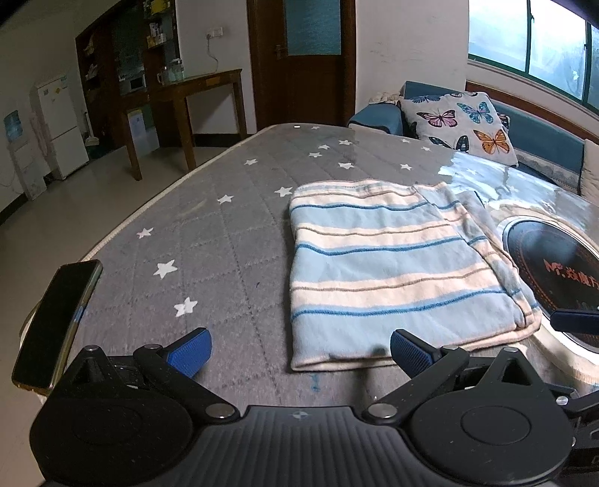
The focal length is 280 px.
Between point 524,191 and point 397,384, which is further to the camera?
point 524,191

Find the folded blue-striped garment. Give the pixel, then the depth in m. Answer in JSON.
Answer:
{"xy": [393, 270], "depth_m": 0.212}

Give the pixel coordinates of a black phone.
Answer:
(56, 321)

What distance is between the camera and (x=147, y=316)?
211 millimetres

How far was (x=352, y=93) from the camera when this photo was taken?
5.668ft

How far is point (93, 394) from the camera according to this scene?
0.172 feet

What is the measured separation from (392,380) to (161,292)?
20.4cm

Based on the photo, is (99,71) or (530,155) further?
(99,71)

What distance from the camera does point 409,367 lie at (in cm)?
12.1

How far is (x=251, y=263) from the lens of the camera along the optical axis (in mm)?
255

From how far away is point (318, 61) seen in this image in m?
1.79

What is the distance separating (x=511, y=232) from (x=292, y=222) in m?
0.28

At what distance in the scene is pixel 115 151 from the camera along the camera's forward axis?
2.98m

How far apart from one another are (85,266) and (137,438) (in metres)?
0.29

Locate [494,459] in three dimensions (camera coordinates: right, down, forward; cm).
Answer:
(3.7, 3.7, 3.3)

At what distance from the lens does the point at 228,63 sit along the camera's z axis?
1884 millimetres

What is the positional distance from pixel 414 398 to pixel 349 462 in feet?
0.09

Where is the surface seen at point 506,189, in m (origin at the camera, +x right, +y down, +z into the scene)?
(0.346, -0.125, 0.368)

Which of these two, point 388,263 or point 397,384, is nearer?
point 397,384
